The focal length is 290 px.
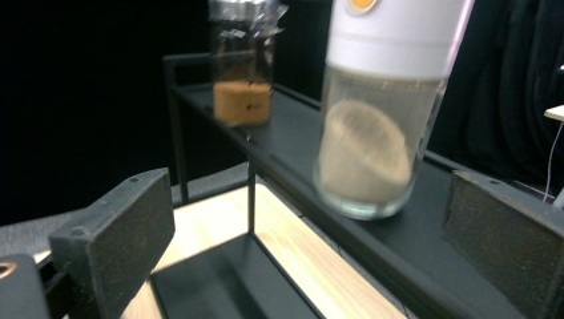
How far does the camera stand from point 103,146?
1.167 meters

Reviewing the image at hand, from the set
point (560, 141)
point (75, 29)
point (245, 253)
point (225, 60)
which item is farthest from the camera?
point (560, 141)

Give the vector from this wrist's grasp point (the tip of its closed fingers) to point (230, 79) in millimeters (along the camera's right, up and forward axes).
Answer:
(-53, 80, 141)

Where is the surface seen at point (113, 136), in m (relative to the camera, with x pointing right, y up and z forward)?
(-0.682, 0.099, 1.172)

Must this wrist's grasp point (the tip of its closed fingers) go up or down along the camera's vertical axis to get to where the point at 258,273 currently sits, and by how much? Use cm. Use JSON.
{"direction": "down", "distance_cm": 17.7}

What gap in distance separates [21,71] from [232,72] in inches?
42.15

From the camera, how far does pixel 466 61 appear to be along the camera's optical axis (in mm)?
1717

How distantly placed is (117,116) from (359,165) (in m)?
1.217

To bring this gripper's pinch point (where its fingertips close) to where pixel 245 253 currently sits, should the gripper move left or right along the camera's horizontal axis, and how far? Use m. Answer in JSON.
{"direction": "left", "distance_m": 0.071}

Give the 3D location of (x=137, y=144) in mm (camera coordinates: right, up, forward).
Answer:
(-615, 70, 1236)

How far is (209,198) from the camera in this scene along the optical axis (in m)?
0.636

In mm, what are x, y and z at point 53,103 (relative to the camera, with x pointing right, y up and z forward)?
(-803, 203, 1013)

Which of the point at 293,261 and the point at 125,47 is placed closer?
the point at 293,261

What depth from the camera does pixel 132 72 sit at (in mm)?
1108

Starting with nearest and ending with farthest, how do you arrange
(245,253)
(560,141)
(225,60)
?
(225,60), (245,253), (560,141)

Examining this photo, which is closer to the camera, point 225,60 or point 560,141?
point 225,60

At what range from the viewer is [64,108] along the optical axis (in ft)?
3.408

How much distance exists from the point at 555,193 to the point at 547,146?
0.927 ft

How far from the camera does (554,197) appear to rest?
1.662 meters

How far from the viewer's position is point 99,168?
1.198 meters

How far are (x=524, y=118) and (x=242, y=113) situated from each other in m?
2.097

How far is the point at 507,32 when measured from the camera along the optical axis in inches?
63.91

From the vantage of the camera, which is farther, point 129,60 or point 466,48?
point 466,48

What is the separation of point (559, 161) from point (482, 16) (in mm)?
936

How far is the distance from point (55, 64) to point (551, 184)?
8.280 feet

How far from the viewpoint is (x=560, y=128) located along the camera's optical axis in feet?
5.115

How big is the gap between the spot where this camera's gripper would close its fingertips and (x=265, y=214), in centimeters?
51.0
